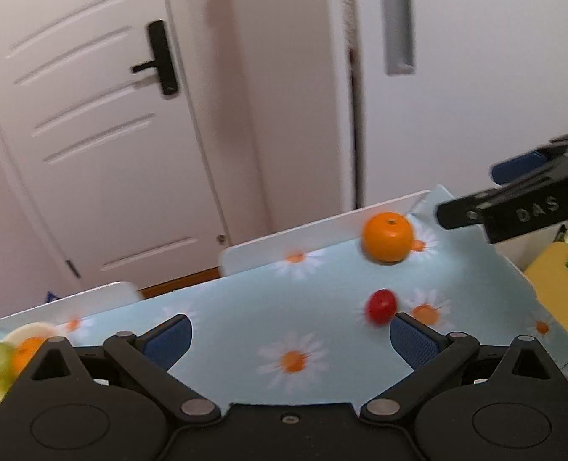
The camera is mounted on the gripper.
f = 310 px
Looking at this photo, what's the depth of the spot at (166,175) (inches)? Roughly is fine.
I'd estimate 46 inches.
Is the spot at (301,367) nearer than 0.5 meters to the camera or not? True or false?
True
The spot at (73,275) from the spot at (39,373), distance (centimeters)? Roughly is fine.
That's roughly 152 centimeters.
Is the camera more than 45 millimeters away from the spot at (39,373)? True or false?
True
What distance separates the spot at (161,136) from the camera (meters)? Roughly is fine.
About 1.06 meters from the camera.
